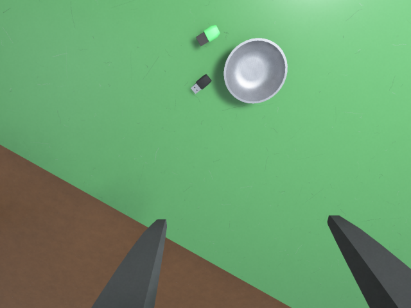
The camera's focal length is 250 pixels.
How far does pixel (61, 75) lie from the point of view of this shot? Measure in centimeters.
39.1 centimeters
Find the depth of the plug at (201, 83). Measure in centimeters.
38.5 centimeters
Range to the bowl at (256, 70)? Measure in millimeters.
380 millimeters
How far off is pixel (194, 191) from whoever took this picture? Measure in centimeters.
49.3 centimeters
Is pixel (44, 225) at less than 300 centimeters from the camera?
yes
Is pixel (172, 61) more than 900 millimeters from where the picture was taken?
no
